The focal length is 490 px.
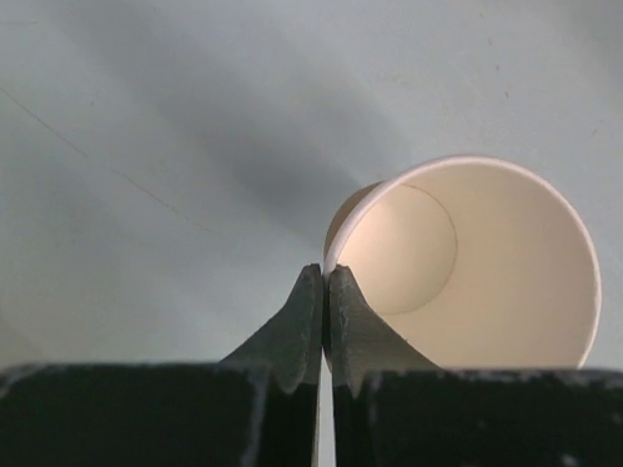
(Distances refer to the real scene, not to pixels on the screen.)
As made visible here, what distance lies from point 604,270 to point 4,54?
35.7 cm

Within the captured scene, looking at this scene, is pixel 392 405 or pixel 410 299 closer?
pixel 392 405

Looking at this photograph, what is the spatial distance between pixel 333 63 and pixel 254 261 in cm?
11.6

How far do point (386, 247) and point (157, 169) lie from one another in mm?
128

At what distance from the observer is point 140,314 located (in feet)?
0.894

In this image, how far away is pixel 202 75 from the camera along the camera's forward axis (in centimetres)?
25.0

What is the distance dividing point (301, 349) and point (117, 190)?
20.3 cm

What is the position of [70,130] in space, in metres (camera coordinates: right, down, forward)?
(-0.122, -0.052, 0.249)

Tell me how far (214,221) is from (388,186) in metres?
0.153

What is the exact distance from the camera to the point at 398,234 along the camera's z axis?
8.26 inches

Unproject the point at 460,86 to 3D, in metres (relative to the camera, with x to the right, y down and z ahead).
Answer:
(0.083, -0.082, 0.264)

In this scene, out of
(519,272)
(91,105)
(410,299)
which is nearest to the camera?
(519,272)

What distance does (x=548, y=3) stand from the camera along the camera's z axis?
0.260 meters

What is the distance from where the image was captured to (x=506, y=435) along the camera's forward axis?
3.1 centimetres

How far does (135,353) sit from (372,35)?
0.217 meters

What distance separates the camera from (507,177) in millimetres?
145

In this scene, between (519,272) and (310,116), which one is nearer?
(519,272)

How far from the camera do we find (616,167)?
28.4 cm

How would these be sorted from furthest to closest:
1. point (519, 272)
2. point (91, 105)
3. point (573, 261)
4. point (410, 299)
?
point (91, 105), point (410, 299), point (519, 272), point (573, 261)

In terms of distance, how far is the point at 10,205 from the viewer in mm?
254

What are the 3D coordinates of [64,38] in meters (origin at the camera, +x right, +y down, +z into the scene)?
(-0.122, -0.097, 0.240)

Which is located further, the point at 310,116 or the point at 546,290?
the point at 310,116

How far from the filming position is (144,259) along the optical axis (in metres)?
0.266
